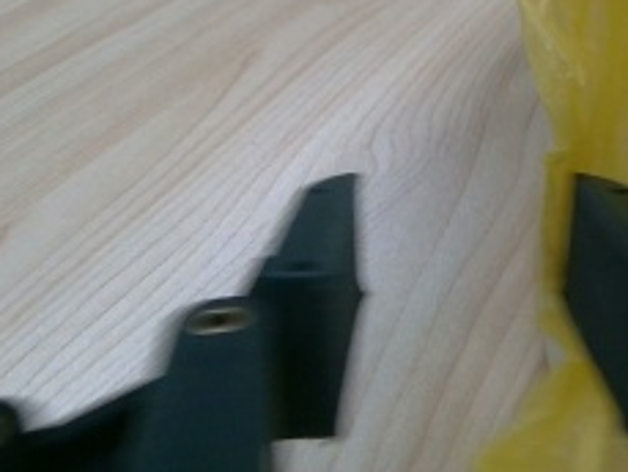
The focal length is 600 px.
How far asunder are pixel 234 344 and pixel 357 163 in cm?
14.9

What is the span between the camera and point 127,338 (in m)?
0.18

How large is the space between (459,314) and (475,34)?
0.14 meters

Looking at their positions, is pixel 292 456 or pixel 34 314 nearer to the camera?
pixel 292 456

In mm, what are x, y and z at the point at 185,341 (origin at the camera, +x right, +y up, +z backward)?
(-15, -12, -75)

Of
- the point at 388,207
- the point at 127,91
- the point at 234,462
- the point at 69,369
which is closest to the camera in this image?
the point at 234,462

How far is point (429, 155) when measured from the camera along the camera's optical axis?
21.5cm

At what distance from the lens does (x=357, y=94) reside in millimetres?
236

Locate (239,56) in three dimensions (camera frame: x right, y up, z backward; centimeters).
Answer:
(-3.0, 7.5, -25.5)

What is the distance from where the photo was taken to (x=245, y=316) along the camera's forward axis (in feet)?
0.26

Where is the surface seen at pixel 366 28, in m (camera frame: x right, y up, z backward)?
(0.023, 0.092, -0.260)

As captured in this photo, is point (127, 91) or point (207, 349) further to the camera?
point (127, 91)

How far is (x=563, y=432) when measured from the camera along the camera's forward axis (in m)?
0.15

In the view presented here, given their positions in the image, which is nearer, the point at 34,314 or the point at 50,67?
the point at 34,314

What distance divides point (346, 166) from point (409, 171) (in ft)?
0.07

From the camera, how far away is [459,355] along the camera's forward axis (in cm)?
16.9

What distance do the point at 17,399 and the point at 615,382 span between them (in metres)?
0.16

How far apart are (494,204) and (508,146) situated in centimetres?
2.9

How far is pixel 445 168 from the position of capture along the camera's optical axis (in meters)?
0.21

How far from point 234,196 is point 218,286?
36 mm

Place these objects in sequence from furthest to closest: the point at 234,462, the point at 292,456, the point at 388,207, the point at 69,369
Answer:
the point at 388,207, the point at 69,369, the point at 292,456, the point at 234,462

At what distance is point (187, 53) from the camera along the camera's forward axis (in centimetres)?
25.7

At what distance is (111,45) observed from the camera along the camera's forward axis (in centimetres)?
26.4
